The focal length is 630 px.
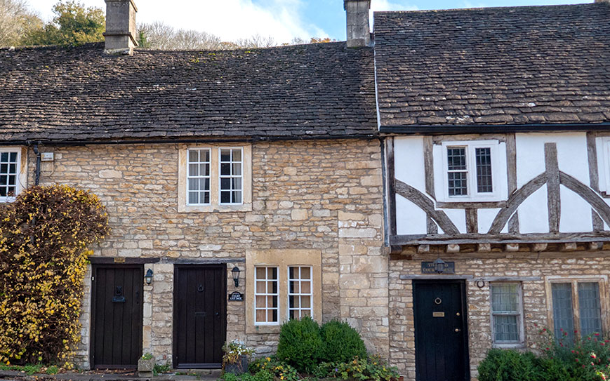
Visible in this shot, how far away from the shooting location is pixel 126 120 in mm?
13346

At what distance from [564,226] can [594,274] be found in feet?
3.62

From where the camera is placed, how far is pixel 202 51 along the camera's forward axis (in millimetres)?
16595

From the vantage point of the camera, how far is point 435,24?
16.0 metres

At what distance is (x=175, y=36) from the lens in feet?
125

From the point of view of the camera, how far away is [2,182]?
13.1 meters

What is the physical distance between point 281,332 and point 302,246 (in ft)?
5.67

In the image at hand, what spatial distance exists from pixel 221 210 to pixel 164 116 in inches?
97.7

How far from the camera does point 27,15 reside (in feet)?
107

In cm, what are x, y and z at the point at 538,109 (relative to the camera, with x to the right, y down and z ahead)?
(462, -163, 1267)

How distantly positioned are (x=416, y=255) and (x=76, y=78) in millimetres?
9266

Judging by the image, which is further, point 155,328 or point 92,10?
point 92,10

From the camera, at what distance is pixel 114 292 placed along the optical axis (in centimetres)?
1275

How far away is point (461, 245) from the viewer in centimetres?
1220

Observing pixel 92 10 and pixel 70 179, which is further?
pixel 92 10

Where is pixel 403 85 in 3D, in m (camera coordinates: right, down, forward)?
(2.11, -2.26, 13.53)

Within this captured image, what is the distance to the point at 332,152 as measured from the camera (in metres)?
12.8

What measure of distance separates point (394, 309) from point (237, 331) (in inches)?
122

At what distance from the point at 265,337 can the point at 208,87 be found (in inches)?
234

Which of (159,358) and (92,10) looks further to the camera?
(92,10)

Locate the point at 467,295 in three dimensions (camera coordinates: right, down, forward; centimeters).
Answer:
(311, 199, 1250)
